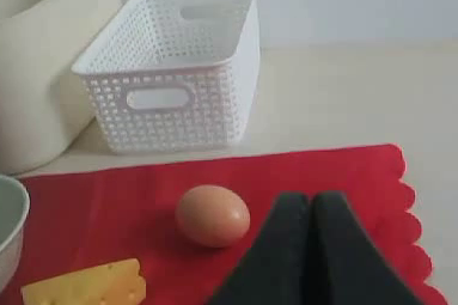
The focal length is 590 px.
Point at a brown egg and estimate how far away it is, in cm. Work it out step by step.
Location: (211, 214)
Endpoints: (176, 216), (249, 216)
Apparent size = 249 - 176 = 73 px
True size ≈ 5.2 cm
Distance from the camera = focal length · true size / apparent size = 590 · 5.2 / 73 = 42.0 cm
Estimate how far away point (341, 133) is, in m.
0.540
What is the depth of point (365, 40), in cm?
70.8
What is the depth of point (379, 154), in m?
0.482
